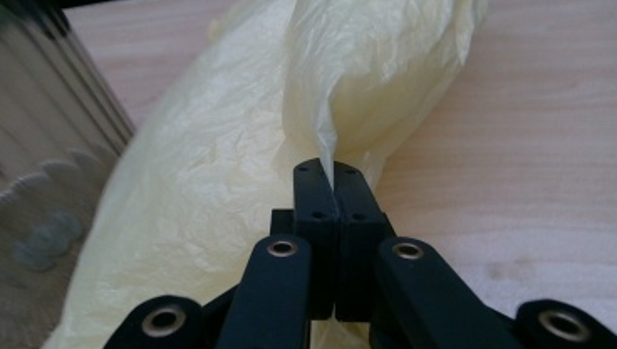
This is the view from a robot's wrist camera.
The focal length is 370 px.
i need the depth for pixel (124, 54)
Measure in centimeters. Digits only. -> 38.7
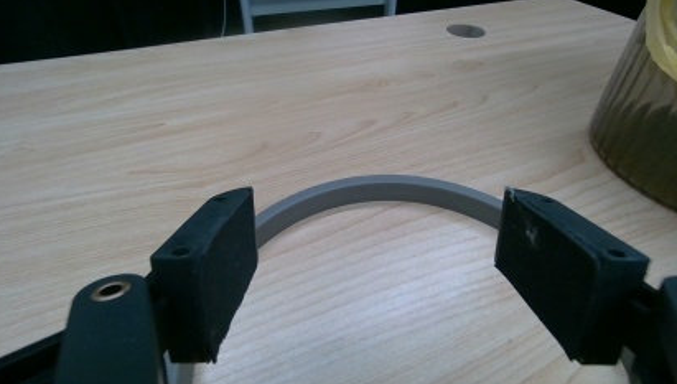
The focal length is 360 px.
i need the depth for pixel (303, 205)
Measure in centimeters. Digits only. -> 21.7
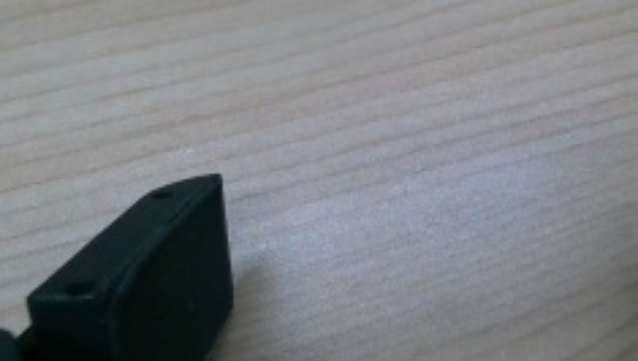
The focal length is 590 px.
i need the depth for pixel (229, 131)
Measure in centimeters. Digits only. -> 12.1
